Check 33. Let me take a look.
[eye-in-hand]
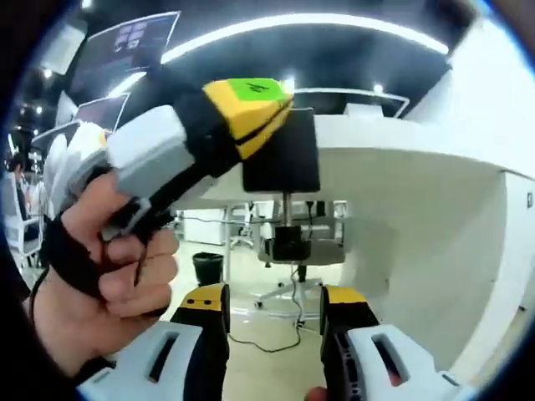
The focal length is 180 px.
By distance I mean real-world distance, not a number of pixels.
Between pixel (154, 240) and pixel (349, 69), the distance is 3.23 meters.
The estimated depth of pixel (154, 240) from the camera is 0.09 meters.
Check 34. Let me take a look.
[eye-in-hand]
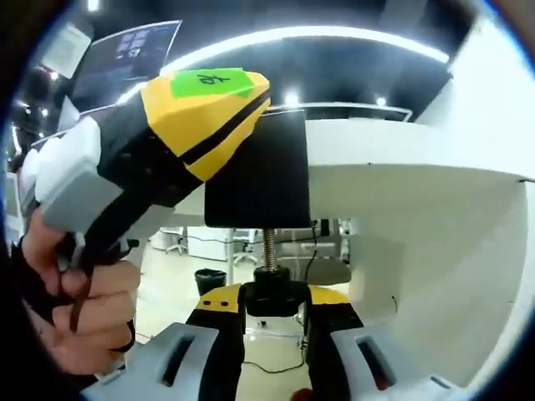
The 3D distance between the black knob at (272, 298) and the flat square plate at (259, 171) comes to 0.07 meters.
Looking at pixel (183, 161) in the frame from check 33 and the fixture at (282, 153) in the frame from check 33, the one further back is the fixture at (282, 153) in the frame from check 33.
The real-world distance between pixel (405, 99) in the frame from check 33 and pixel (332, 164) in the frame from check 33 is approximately 3.96 meters.
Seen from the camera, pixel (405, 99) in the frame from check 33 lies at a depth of 2.40 meters.
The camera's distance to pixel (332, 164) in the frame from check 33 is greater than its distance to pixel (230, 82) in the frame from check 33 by 0.08 meters.
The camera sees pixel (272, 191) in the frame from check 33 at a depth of 0.11 meters.
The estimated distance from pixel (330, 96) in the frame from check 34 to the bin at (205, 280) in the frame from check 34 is 3.25 meters.
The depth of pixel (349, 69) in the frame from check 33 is 2.12 meters.
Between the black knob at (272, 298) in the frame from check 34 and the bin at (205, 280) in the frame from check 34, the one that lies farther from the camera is the bin.
